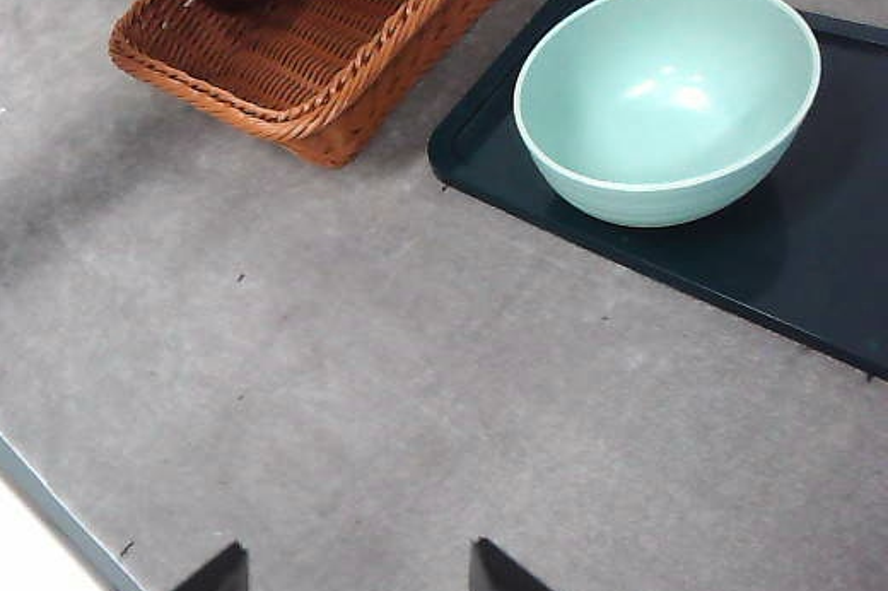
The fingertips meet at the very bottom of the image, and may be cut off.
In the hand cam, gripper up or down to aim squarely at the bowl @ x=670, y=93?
up
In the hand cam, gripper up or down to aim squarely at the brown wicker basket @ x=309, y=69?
up
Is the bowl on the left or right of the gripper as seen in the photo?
right
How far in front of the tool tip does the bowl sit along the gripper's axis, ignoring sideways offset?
29.8 cm
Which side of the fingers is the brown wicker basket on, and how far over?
left 2.8 cm
